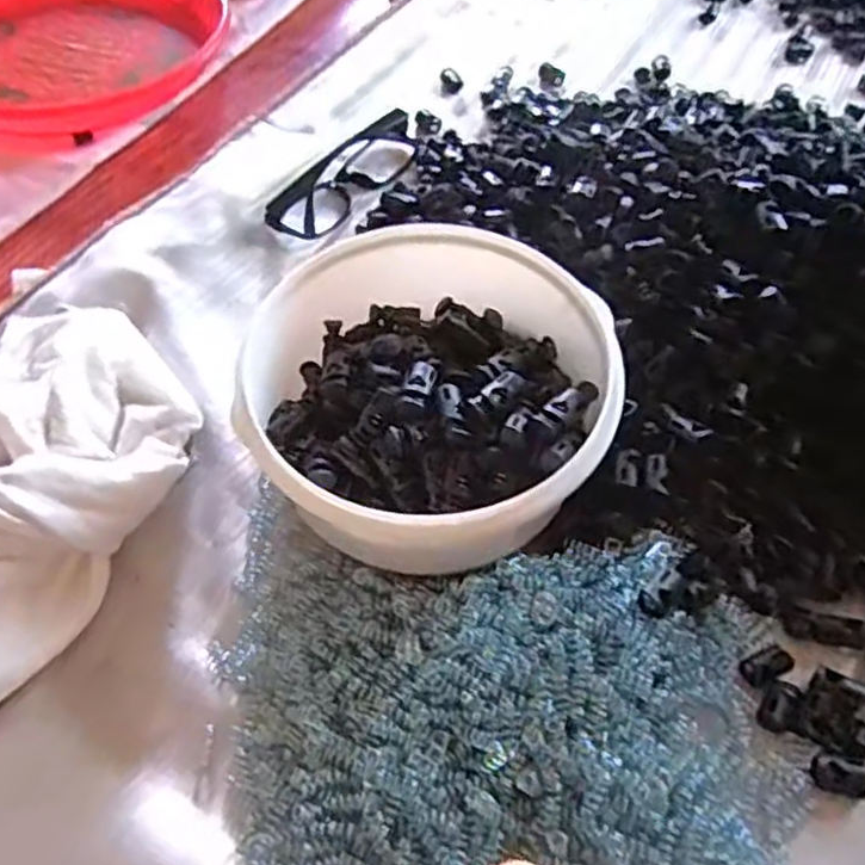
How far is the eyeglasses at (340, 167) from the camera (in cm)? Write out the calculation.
Edge pixels: (265, 224), (408, 114)
Real span ~ 12.0 cm
Span in the image = sqrt((408 - 265)**2 + (224 - 114)**2) = 180 px
Focal length ~ 800 px
Depth = focal length * real span / span in the image = 800 * 12.0 / 180 = 53.3 cm
